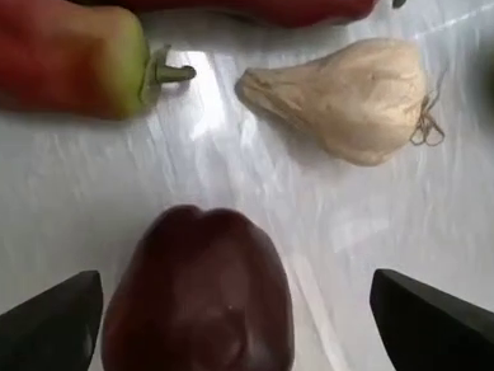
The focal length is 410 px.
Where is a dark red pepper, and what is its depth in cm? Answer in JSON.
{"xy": [198, 318], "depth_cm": 11.2}
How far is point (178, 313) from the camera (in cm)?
11.2
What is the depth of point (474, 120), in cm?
19.0
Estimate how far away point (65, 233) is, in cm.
17.7
